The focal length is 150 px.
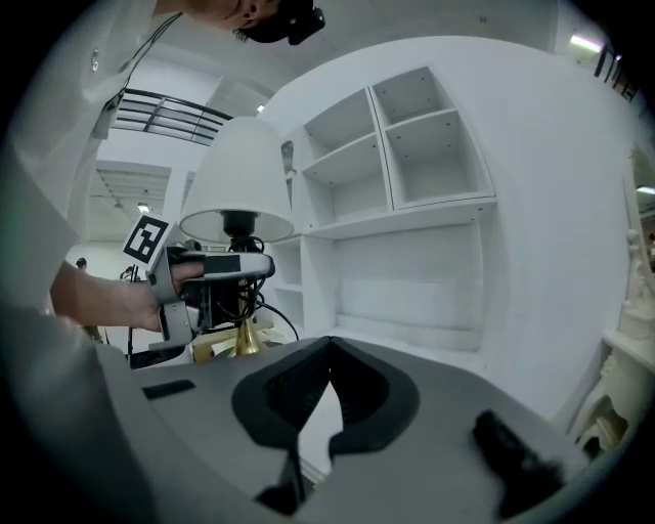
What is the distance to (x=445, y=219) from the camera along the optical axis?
1.511ft

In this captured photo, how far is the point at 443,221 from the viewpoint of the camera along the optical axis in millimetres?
485

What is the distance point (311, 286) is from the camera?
0.728 meters

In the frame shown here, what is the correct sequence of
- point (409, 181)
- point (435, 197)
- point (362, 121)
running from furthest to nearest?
point (362, 121), point (409, 181), point (435, 197)

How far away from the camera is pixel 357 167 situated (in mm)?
686

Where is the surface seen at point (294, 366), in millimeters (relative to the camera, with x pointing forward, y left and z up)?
(65, 17, -51)

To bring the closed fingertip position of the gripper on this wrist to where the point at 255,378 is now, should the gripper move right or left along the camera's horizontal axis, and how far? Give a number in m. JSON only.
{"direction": "left", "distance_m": 0.022}

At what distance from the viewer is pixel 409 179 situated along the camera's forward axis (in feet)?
2.018

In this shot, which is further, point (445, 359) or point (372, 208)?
point (372, 208)

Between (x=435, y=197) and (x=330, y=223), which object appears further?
(x=330, y=223)

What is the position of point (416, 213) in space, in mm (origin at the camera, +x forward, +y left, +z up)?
(417, -260, 141)

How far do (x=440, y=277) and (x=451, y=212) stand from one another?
0.290 metres

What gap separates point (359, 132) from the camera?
76.0 cm

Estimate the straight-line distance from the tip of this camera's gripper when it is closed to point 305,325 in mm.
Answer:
643

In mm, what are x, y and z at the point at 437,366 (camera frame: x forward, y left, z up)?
(54, -49, -48)

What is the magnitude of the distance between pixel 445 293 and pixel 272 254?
0.894 metres

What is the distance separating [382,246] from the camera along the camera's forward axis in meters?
0.717

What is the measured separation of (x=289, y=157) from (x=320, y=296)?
79.4cm

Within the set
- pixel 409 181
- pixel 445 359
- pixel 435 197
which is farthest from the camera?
pixel 409 181

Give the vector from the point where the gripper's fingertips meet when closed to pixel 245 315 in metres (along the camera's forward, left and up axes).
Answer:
(0.075, 0.103, -0.019)

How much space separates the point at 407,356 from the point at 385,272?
2.220 feet

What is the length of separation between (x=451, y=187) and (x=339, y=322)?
872 millimetres

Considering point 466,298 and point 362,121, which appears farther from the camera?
point 362,121

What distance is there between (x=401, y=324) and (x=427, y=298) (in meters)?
0.166

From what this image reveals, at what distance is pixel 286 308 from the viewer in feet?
3.039

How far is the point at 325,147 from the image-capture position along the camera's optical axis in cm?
87.0

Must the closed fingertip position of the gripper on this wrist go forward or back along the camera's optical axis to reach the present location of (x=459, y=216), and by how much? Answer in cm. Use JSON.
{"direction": "forward", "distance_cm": 30.9}
